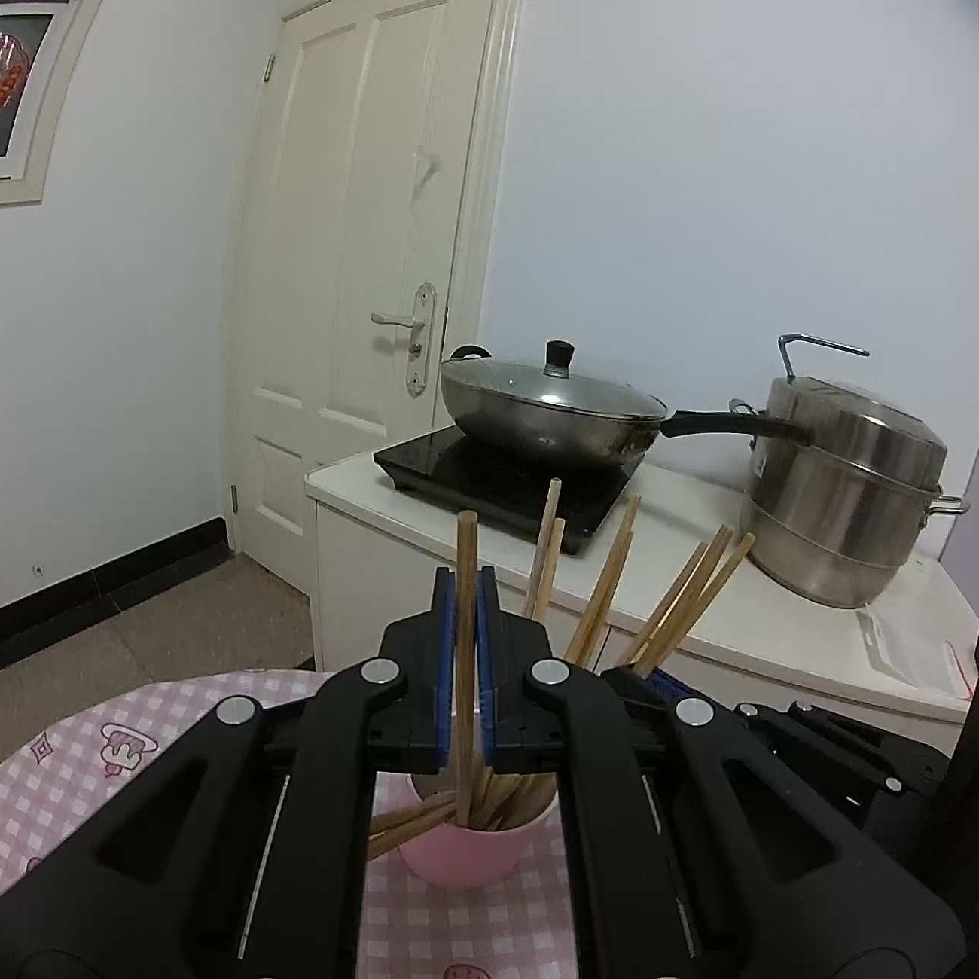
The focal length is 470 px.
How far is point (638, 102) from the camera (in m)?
0.623
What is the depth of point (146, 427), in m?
1.239
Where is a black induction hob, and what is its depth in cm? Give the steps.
Pixel: (442, 467)
Edges: (381, 466), (611, 508)
Apparent span = √((611 − 381)² + (508 − 466)²) = 234 px
Actual span ≈ 26.7 cm
Depth = focal length × actual span ÷ apparent span = 470 × 26.7 ÷ 234 = 53.6 cm
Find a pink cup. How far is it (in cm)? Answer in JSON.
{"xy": [459, 858], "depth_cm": 16.8}
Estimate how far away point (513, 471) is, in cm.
56.6
